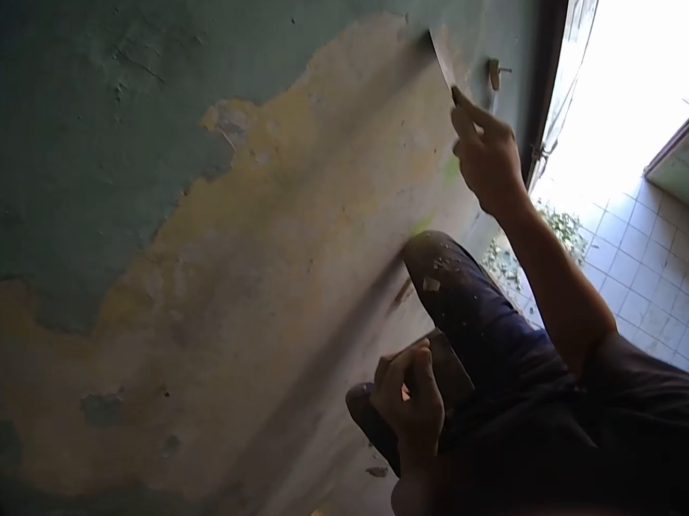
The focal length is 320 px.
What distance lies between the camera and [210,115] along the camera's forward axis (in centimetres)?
19.1

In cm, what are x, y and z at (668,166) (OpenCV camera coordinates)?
(202.2, -59.9, 118.8)

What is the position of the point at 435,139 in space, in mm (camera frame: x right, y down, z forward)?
(147, -201, 498)

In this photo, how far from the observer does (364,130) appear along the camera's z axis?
0.345m

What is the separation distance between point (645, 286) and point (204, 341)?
2455 mm

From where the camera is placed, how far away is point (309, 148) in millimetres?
291

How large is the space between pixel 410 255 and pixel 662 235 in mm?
2227

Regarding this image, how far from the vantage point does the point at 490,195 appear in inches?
12.26

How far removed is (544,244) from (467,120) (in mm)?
162

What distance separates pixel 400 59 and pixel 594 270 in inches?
83.32

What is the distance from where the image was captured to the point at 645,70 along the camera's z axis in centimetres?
143.7

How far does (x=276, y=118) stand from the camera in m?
0.241

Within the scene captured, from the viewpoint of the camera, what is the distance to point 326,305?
1.673 feet

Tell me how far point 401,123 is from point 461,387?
0.353m

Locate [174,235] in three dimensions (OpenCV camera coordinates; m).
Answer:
(-0.132, -0.016, 0.221)

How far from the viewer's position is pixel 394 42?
0.284m

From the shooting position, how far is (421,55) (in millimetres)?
326

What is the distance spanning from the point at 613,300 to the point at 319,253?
218.2 cm
